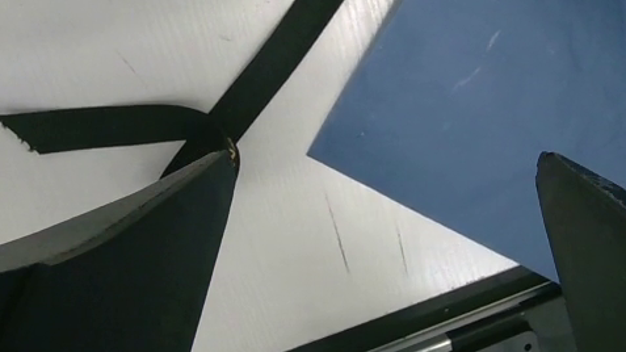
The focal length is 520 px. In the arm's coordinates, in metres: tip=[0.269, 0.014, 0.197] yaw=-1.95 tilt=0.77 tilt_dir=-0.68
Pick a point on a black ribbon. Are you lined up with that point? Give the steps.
Black ribbon: pixel (101, 126)
Where the gripper would land if it went straight down: (308, 89)
Error right in the image ≈ -0.119 m
Error up in the image ≈ -0.017 m
Image right, in the arm's axes = (cos(yaw), sin(yaw)) = (cos(-1.95), sin(-1.95)) = (-0.370, -0.929)
Image up, in the arm's axes = (-sin(yaw), cos(yaw)) = (0.929, -0.370)
Move = error right × image right + error up × image up = -0.119 × (-0.370, -0.929) + (-0.017) × (0.929, -0.370) = (0.028, 0.117) m
New position = tip + move = (0.269, 0.014) + (0.028, 0.117) = (0.297, 0.131) m
Length of the move = √(0.028² + 0.117²) = 0.120 m
Lined up (within 0.02 m)? 0.120 ≥ 0.02, so no
